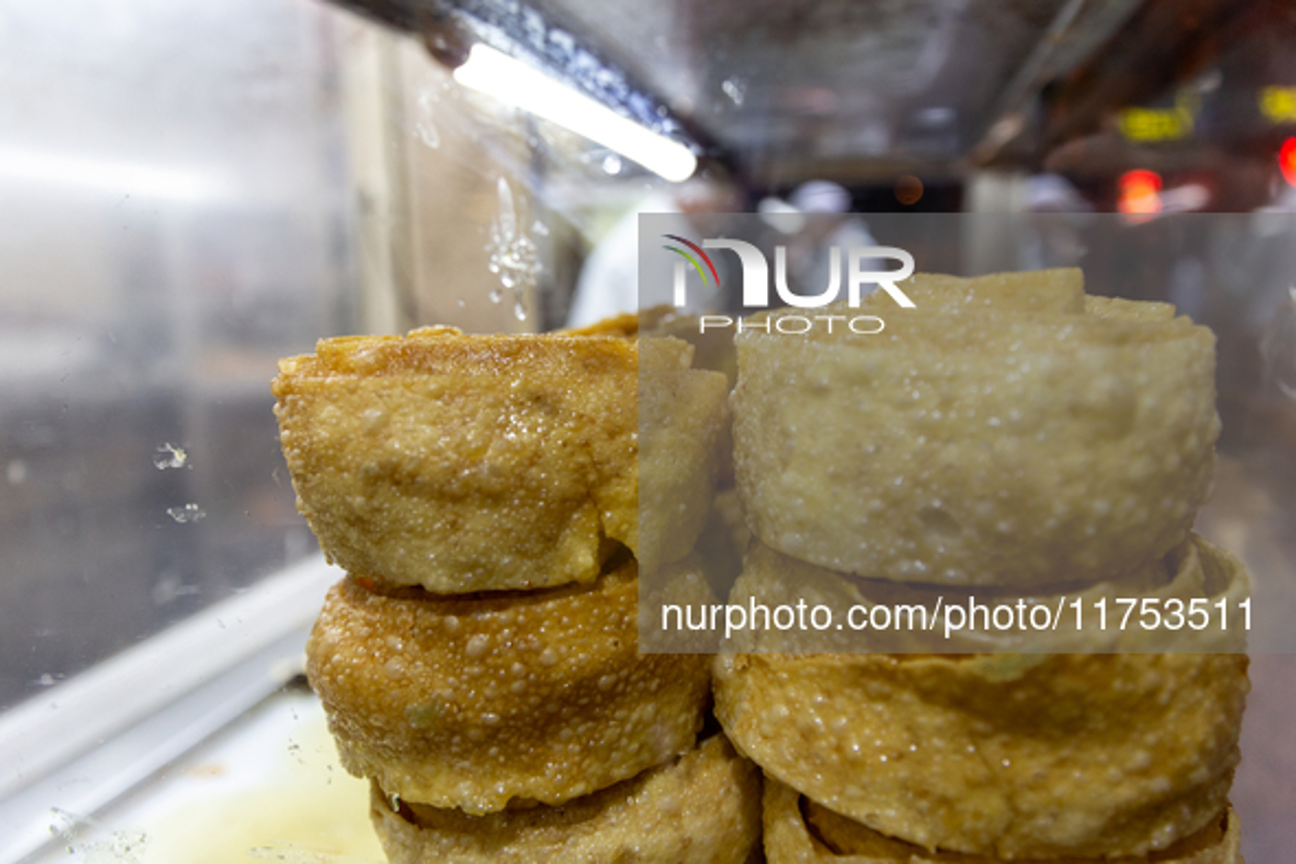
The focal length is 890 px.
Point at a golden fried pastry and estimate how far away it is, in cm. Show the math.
Location: (996, 746)
Edge pixels: (720, 720), (1237, 759)
Size in pixels = √((1237 − 720)² + (759 − 720)²) = 518 px
Actual size ≈ 9.8 cm
Depth = focal length × actual size ÷ size in pixels = 890 × 9.8 ÷ 518 = 16.8 cm
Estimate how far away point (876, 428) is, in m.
0.162
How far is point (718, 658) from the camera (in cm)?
20.7
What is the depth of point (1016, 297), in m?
0.166
